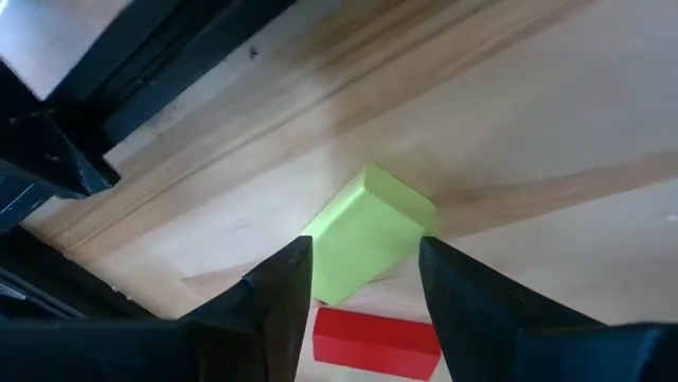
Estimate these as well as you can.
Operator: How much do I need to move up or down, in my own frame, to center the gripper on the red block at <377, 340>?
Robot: 0.065 meters down
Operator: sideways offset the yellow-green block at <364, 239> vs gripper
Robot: 0.002 meters to the left
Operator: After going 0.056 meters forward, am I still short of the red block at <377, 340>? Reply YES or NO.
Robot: NO
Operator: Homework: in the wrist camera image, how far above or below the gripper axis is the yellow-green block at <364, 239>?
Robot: 0.002 meters up
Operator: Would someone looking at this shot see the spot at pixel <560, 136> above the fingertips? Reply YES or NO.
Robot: YES
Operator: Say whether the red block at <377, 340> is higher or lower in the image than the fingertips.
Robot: lower
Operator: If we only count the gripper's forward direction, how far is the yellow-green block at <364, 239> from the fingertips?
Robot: 0.006 meters
